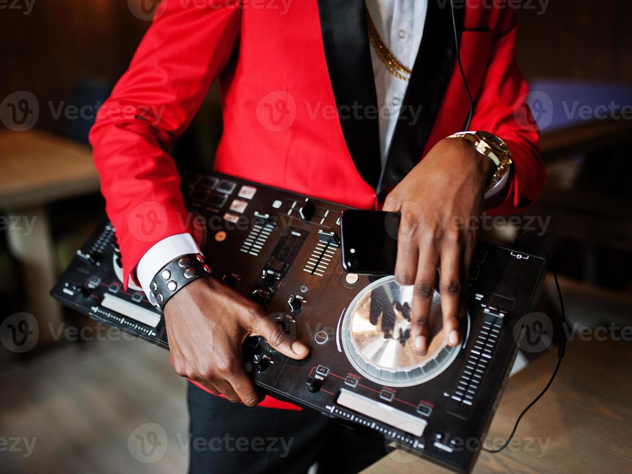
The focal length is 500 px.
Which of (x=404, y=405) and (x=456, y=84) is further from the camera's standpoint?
(x=456, y=84)

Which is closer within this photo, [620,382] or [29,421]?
[620,382]

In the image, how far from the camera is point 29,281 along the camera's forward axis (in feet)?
6.89

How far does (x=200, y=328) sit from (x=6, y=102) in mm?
3591

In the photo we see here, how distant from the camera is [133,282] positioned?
74 cm

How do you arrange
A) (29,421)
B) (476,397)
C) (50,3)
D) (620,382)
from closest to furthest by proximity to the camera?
(476,397) < (620,382) < (29,421) < (50,3)

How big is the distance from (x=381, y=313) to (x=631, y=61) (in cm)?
421

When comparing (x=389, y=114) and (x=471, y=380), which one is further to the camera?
(x=389, y=114)

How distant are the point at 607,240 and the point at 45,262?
214 cm

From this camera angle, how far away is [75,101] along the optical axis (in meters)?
2.85

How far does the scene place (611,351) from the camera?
0.99 meters

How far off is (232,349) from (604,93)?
12.4 ft

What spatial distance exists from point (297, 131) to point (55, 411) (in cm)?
168

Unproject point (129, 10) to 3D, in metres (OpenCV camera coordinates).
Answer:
(-1.53, -1.86, 4.07)

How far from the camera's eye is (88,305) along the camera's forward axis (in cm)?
77

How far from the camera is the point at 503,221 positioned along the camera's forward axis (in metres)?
2.27

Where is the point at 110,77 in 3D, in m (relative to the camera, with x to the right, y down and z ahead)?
(-1.67, -1.30, 4.03)

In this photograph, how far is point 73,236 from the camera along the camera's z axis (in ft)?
7.63

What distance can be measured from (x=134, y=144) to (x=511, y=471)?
2.36ft

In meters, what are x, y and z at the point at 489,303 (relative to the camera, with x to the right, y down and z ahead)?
(0.20, 0.08, 0.58)

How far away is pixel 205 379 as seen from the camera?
628 mm

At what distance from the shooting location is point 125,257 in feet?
2.34

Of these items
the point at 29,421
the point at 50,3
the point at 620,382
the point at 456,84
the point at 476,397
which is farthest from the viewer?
the point at 50,3
